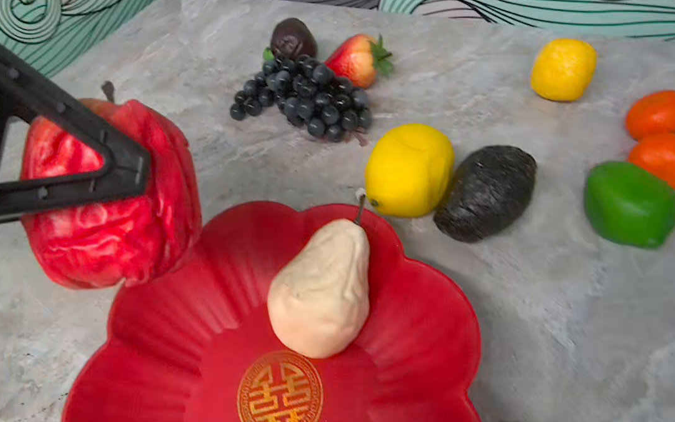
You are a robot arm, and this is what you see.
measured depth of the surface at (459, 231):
34 cm
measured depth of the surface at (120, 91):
56 cm
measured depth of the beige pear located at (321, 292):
26 cm
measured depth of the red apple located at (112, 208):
14 cm
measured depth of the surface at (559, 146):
42 cm
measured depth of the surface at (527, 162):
33 cm
